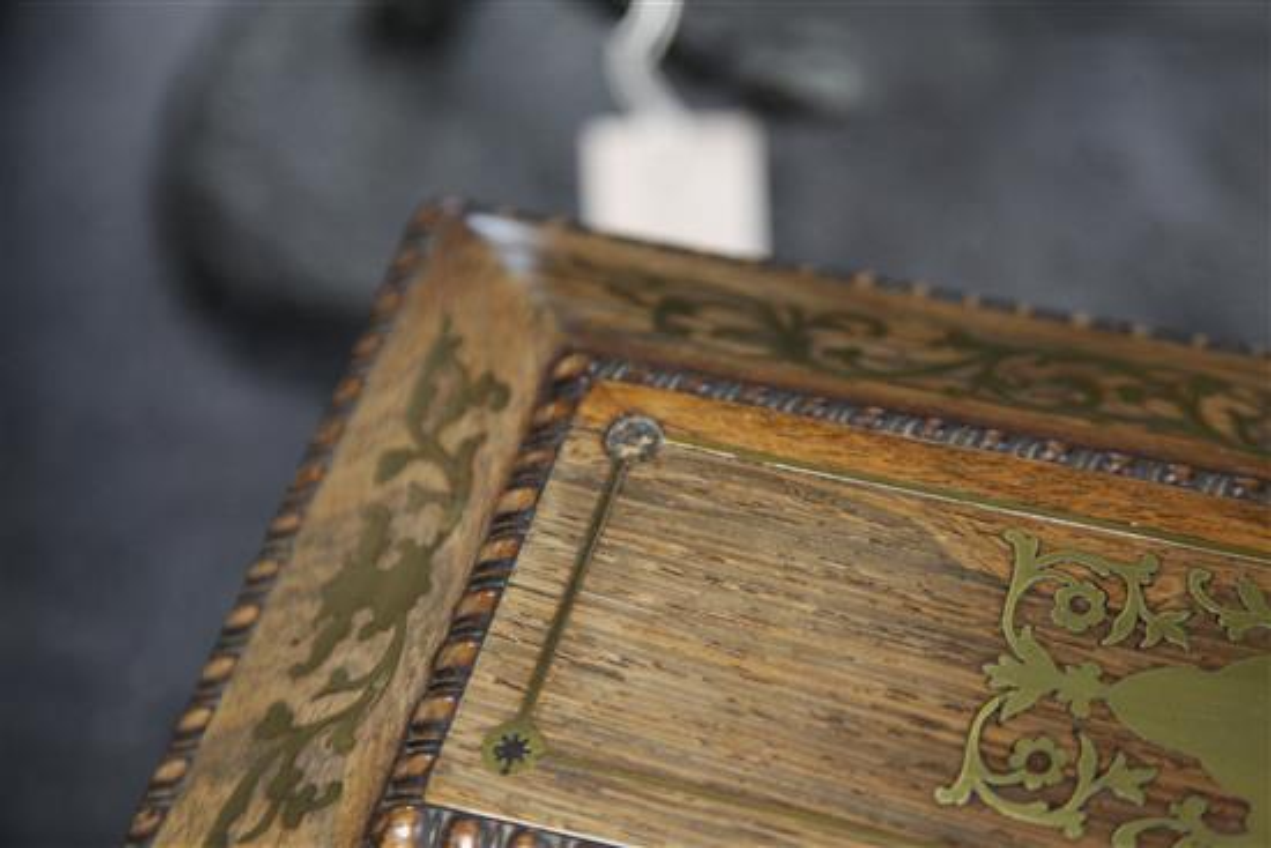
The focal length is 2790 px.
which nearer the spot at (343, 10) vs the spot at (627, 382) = the spot at (627, 382)
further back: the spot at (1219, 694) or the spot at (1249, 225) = the spot at (1249, 225)
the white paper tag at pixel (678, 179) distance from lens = 407 millimeters
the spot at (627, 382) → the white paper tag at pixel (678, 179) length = 130 millimeters
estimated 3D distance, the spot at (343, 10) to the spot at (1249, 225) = 142 millimeters
